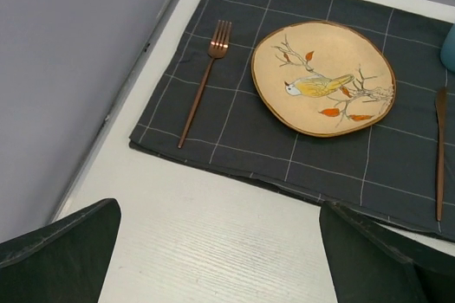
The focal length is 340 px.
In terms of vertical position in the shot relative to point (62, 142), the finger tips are further down.
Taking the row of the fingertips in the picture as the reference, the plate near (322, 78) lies above it.
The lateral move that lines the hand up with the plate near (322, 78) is 13 cm right.
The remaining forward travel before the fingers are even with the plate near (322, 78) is 32 cm.
